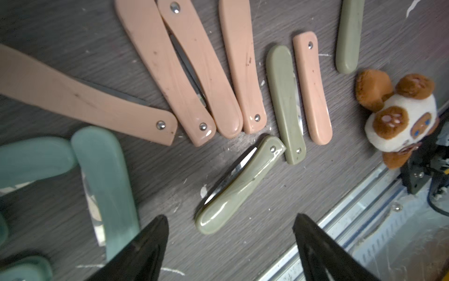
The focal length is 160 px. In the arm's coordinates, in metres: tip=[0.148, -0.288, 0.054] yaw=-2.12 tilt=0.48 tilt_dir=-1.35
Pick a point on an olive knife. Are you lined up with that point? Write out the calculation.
Olive knife: pixel (240, 185)
Spot straight below the gripper: (211, 193)
Error right in the image ≈ 0.024 m
Error up in the image ≈ 0.005 m
Image right, in the arm's axes = (cos(yaw), sin(yaw)) = (cos(-2.12), sin(-2.12)) = (-0.522, -0.853)
Image up, in the arm's axes = (-sin(yaw), cos(yaw)) = (0.853, -0.522)
Move = error right × image right + error up × image up = 0.024 × (-0.522, -0.853) + 0.005 × (0.853, -0.522) = (-0.008, -0.023) m
Goal = tip + move = (0.148, -0.288) + (-0.008, -0.023) = (0.140, -0.311) m
Length of the move = √((-0.008)² + (-0.023)²) = 0.024 m
Lined up (within 0.02 m)? 0.024 ≥ 0.02, so no
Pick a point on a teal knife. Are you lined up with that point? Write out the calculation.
Teal knife: pixel (104, 175)
Spot straight below the gripper: (211, 193)
Error right in the image ≈ -0.071 m
Error up in the image ≈ 0.027 m
Image right, in the arm's axes = (cos(yaw), sin(yaw)) = (cos(-2.12), sin(-2.12)) = (-0.522, -0.853)
Image up, in the arm's axes = (-sin(yaw), cos(yaw)) = (0.853, -0.522)
Move = error right × image right + error up × image up = -0.071 × (-0.522, -0.853) + 0.027 × (0.853, -0.522) = (0.060, 0.046) m
Goal = tip + move = (0.148, -0.288) + (0.060, 0.046) = (0.208, -0.242) m
Length of the move = √(0.060² + 0.046²) = 0.076 m
Lined up (within 0.02 m)? 0.076 ≥ 0.02, so no
